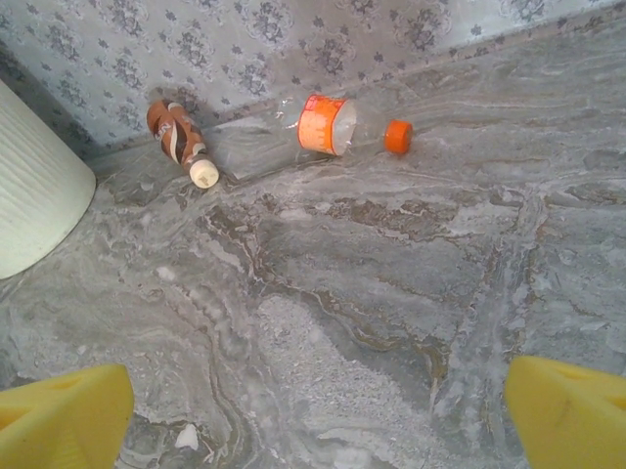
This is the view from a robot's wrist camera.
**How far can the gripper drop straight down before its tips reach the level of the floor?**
7.2 inches

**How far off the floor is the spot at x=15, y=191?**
3.5 inches

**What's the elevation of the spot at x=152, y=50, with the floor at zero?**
4.5 inches

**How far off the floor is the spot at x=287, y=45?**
2.5 inches

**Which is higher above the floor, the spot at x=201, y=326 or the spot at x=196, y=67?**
The spot at x=196, y=67

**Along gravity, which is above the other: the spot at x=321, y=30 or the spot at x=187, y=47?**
The spot at x=187, y=47

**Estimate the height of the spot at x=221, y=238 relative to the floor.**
0.0 inches

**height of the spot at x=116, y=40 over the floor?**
5.6 inches

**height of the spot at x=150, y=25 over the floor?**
5.6 inches

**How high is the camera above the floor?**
10.8 inches

